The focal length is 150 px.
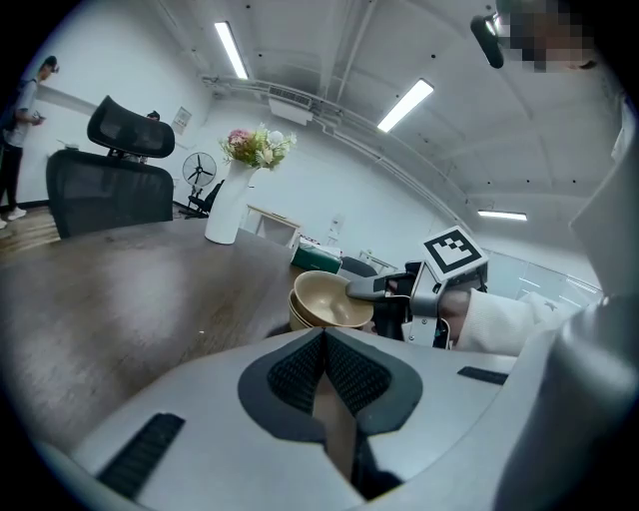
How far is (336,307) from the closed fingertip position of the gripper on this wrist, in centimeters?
13.1

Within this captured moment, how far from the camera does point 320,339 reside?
9.7 cm

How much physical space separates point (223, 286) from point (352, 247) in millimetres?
3237

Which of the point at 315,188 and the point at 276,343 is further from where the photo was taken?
the point at 315,188

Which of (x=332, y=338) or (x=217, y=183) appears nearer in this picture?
(x=332, y=338)

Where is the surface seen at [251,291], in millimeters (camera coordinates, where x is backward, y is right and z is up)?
(-255, -123, -68)

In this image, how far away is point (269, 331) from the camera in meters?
0.19

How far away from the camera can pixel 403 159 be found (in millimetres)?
2823

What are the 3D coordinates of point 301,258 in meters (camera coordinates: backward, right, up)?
(-0.476, -0.059, -0.015)

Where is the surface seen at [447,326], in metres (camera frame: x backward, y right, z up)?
(-0.122, 0.135, -0.076)

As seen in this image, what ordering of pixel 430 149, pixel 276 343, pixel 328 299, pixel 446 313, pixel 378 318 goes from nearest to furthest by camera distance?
pixel 276 343 → pixel 446 313 → pixel 378 318 → pixel 328 299 → pixel 430 149

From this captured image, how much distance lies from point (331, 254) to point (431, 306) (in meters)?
0.40

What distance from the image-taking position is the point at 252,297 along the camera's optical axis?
24.1 cm

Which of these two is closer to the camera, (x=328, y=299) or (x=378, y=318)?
(x=378, y=318)

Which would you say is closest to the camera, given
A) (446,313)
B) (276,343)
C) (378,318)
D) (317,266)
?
(276,343)

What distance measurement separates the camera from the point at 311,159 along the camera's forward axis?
2854mm

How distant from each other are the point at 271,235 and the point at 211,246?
114.91 inches

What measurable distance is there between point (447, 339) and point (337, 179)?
3349 millimetres

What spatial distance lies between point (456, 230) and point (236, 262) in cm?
40.8

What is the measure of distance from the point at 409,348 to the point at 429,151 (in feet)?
13.91

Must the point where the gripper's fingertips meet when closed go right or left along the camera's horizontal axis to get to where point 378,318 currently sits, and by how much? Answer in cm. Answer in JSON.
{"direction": "right", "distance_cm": 7.8}

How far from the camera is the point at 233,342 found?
0.478 ft

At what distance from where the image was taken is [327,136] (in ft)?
9.10

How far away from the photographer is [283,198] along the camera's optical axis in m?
2.96

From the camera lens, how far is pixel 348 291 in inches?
8.78

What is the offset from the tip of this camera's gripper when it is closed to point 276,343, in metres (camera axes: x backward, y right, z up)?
(0.028, -0.034, -0.001)

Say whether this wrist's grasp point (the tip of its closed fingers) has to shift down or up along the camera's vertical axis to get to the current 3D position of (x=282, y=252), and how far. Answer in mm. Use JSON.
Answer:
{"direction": "up", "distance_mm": 62}
